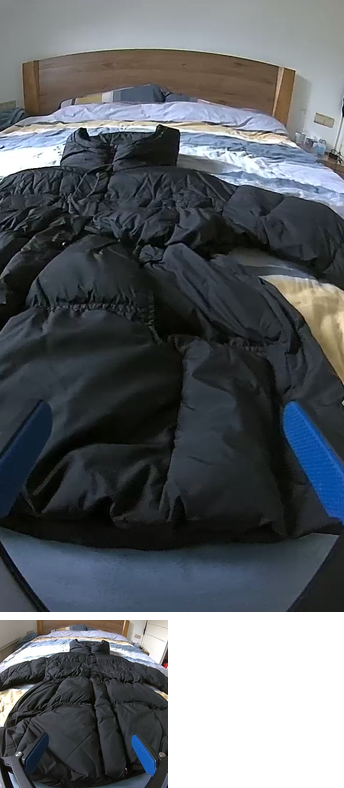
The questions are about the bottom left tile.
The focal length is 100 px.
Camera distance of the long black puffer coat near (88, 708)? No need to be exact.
Estimated at 21 cm.
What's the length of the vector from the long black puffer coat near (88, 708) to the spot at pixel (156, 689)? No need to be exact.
roughly 45 cm
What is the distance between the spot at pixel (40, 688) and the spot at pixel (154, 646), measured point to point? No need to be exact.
About 222 cm apart.
